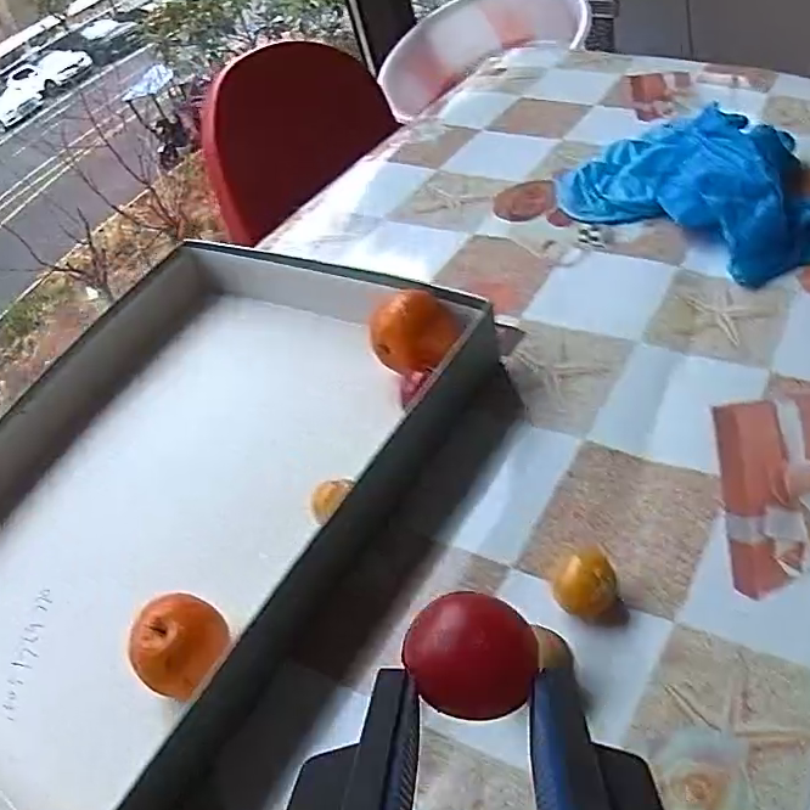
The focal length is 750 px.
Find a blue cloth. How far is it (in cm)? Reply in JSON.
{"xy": [702, 187], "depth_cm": 35.9}
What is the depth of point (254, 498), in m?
0.308
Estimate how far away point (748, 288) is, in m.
0.341
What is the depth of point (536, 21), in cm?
113.5
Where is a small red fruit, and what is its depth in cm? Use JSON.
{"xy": [471, 652], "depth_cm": 11.6}
